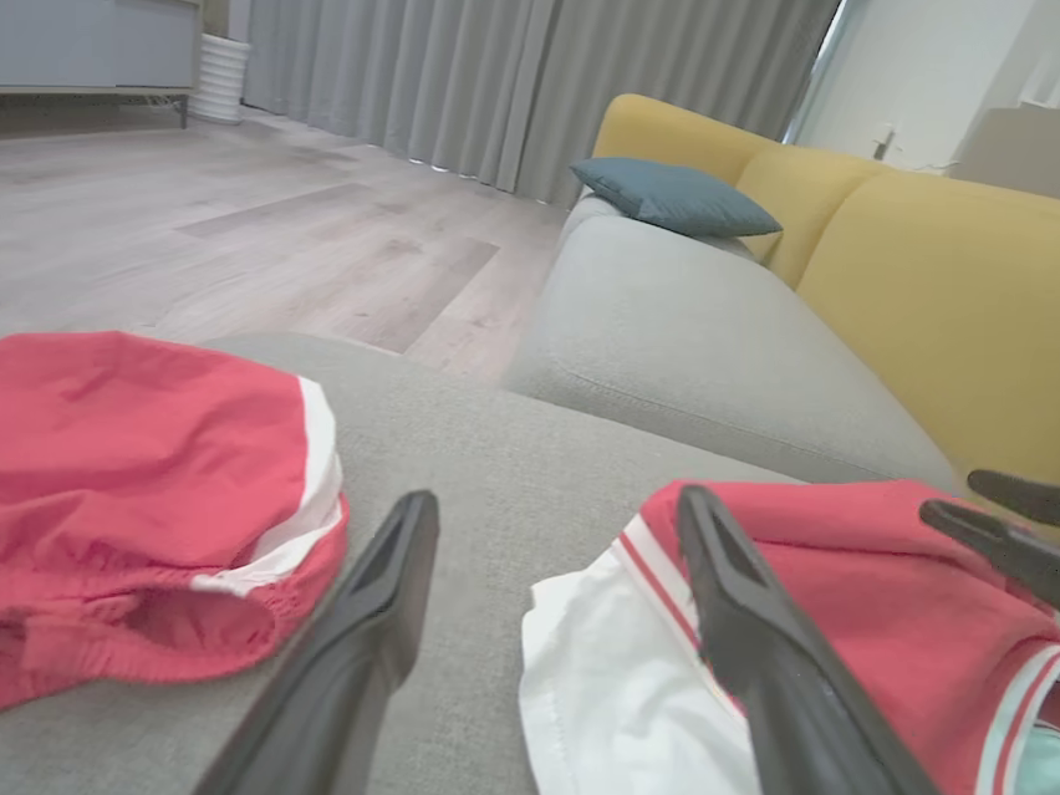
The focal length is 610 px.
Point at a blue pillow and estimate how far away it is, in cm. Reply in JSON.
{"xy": [667, 195], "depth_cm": 163.0}
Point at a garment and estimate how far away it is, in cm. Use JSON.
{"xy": [64, 525], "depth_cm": 20.7}
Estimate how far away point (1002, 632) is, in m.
0.259
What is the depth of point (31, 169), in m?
1.621
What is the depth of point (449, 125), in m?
3.438
